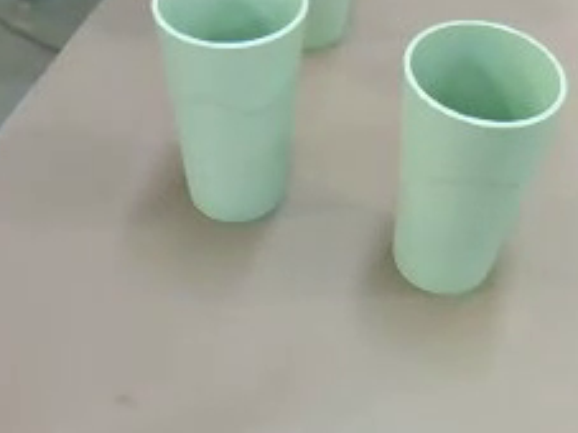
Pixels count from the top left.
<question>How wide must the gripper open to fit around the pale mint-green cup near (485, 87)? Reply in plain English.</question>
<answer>Close to 74 mm.</answer>
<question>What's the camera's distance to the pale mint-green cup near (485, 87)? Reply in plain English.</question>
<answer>About 521 mm from the camera.</answer>
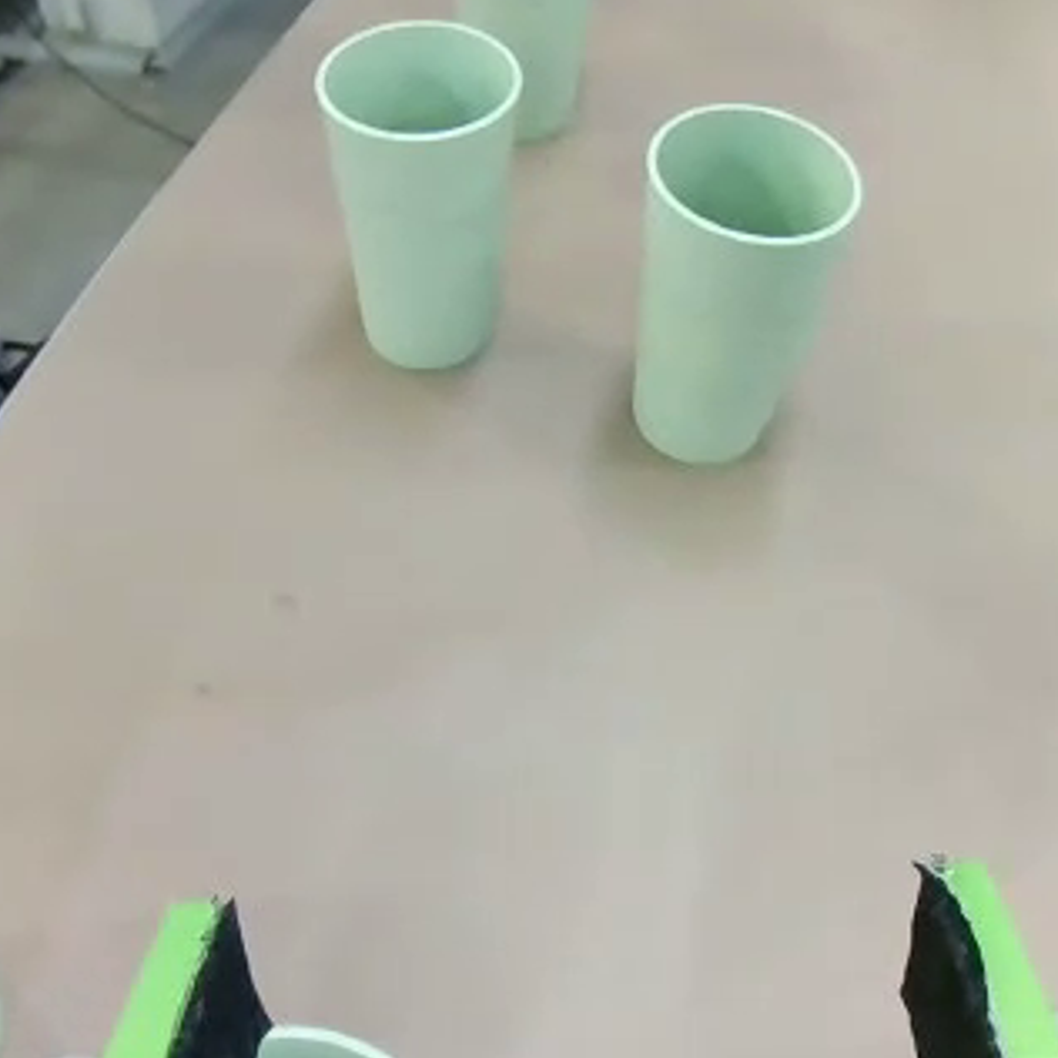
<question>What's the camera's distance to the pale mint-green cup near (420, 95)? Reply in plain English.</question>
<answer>About 550 mm from the camera.</answer>
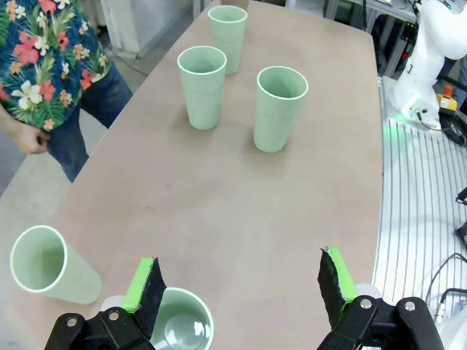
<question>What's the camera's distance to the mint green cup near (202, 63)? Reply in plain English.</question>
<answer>About 550 mm from the camera.</answer>
